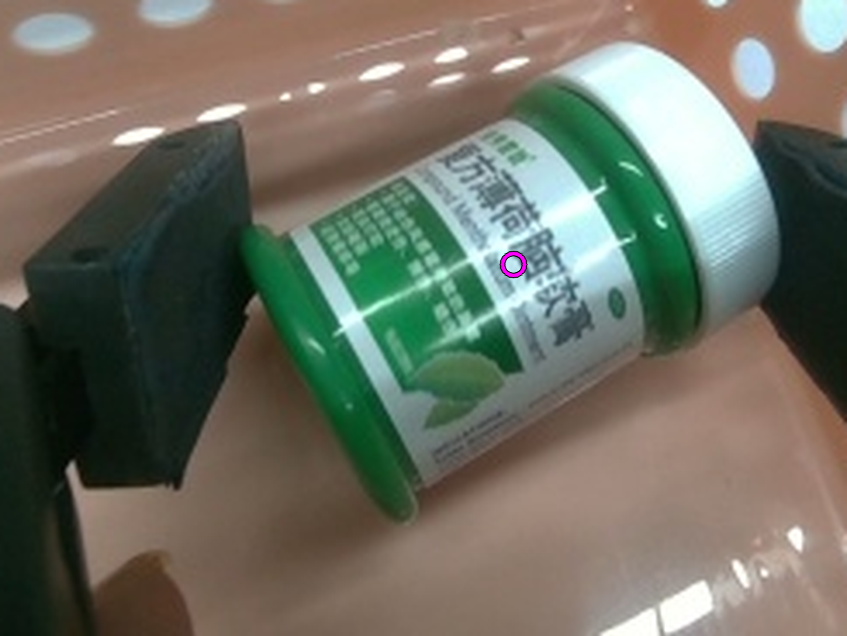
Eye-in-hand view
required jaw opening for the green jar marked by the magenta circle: 30 mm
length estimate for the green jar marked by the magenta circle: 51 mm
